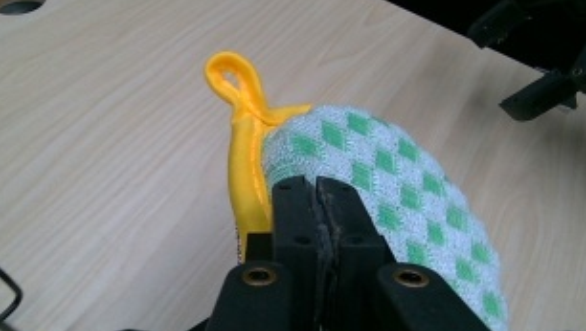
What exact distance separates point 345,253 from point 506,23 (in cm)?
33.7

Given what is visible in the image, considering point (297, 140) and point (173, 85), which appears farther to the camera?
point (173, 85)

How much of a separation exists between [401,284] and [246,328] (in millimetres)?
28

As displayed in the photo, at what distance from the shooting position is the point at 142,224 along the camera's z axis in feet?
0.84

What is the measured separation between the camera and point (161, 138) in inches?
11.76

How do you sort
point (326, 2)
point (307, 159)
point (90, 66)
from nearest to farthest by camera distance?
1. point (307, 159)
2. point (90, 66)
3. point (326, 2)

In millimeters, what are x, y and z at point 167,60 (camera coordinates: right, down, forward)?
(-105, -88, 350)

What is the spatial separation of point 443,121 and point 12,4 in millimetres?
396

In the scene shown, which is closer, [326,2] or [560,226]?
[560,226]

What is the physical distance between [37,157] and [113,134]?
0.05 metres

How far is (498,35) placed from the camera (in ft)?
1.16

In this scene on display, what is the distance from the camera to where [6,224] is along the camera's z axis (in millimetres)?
241

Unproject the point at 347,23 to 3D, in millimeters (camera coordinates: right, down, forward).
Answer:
(53, -139, 421)

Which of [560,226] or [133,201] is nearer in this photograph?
[133,201]

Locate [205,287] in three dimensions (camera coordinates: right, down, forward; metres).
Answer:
(-0.051, 0.072, 0.237)

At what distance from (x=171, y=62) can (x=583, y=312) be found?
35.1 centimetres

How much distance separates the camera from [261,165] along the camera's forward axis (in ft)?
0.42

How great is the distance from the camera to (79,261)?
0.770ft

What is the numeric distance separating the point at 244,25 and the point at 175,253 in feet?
0.78

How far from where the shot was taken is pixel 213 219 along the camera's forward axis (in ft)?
0.87

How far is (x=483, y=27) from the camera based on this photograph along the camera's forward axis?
35.1 centimetres

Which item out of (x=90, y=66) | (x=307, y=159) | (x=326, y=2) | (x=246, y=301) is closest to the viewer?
(x=246, y=301)

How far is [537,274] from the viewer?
279mm
